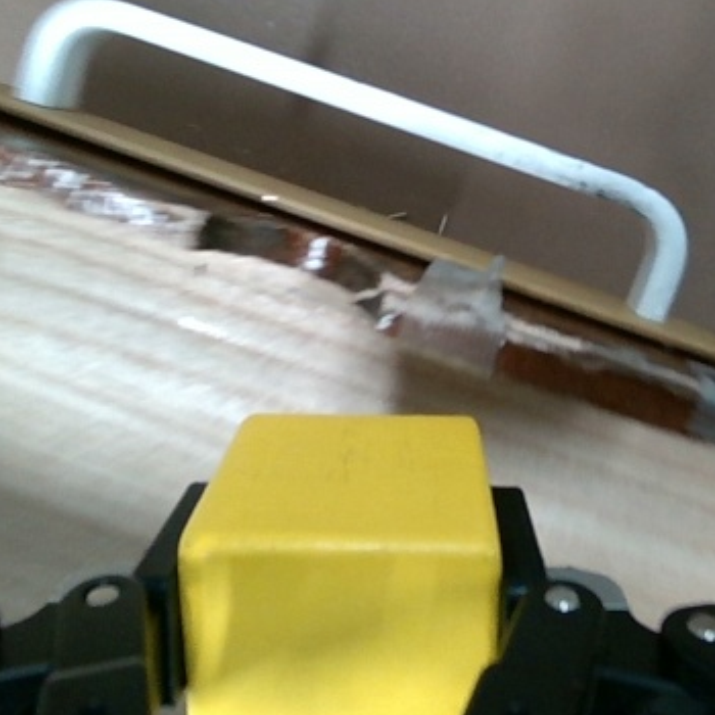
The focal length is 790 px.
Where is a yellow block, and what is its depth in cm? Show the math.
Position in the image: (340, 556)
Edges: (180, 573), (499, 573)
Size in the image = 499 - 180 = 319 px
True size ≈ 5.0 cm
Depth = focal length × true size / size in the image = 790 × 5.0 / 319 = 12.4 cm
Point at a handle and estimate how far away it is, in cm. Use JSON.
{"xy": [64, 39], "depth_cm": 19.4}
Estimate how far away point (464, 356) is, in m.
0.157
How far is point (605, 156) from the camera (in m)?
0.332
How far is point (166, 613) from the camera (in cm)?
12.5
